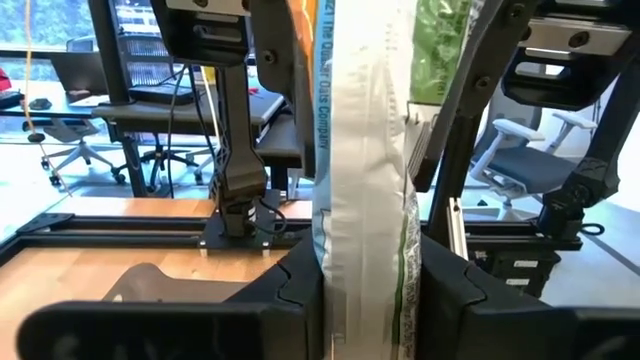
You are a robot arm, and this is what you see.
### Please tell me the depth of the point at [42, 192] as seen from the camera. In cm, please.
240.3 cm

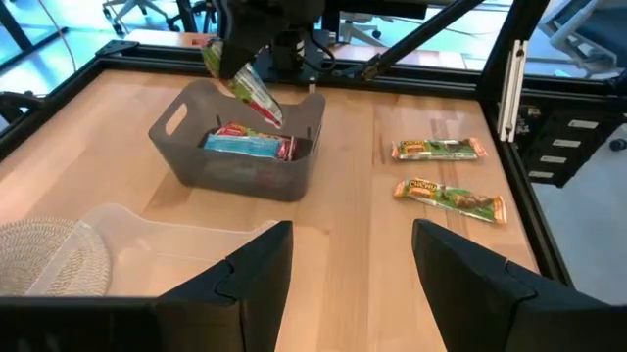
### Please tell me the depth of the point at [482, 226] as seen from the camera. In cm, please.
39.4 cm

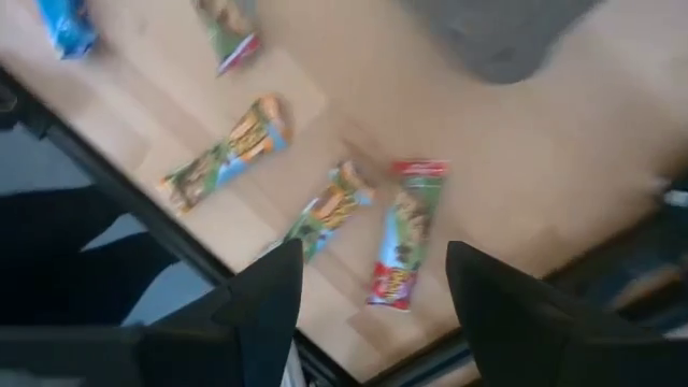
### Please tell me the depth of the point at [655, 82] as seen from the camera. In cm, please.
21.0 cm

